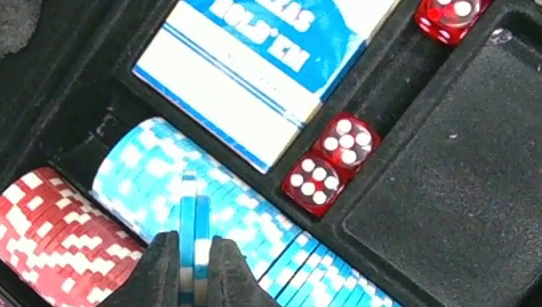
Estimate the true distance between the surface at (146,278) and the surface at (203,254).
2.0 cm
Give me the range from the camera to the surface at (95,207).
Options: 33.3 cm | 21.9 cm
21.9 cm
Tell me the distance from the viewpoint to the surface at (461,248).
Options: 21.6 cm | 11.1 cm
21.6 cm
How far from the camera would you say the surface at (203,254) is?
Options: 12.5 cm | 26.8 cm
12.5 cm
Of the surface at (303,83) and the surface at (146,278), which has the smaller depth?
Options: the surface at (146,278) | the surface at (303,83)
the surface at (146,278)
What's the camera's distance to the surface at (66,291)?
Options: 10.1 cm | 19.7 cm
19.7 cm
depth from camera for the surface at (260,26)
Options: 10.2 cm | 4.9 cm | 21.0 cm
21.0 cm
